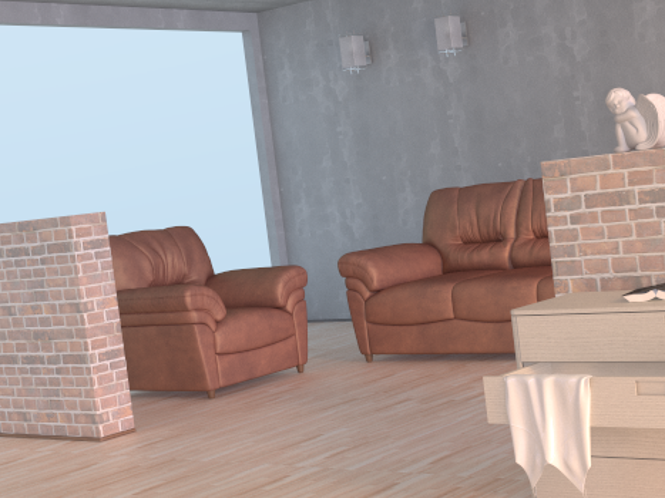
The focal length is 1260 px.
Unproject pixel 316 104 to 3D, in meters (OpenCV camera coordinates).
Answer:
(-0.11, -1.11, 9.79)

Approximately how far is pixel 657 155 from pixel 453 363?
319 centimetres

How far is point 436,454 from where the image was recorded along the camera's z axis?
477 cm

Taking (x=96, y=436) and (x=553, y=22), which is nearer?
(x=96, y=436)

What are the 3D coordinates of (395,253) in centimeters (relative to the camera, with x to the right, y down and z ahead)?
(38, 3, 757)

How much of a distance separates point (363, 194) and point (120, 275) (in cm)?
278

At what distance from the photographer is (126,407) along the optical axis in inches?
242

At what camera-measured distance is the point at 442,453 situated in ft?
15.7

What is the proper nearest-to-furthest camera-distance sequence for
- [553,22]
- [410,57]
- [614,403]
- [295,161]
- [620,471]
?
[614,403], [620,471], [553,22], [410,57], [295,161]

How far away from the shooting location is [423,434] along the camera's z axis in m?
5.17

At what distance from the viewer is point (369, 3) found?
30.6 feet

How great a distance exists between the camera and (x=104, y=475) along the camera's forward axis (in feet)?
17.2

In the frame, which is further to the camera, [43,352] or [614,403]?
[43,352]

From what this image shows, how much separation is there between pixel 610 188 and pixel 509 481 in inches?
41.0

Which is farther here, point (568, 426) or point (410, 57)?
point (410, 57)

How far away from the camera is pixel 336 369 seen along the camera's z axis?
7.35 m

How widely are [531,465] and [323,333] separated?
222 inches

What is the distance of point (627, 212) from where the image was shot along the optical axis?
4.05 meters

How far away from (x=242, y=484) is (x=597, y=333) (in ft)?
5.44

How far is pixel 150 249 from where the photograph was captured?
7.45 meters

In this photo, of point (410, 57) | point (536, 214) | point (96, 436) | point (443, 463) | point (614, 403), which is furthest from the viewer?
point (410, 57)

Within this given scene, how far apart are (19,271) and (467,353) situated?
2381 millimetres

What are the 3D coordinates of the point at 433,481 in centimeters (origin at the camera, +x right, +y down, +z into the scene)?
(35, 81, 436)
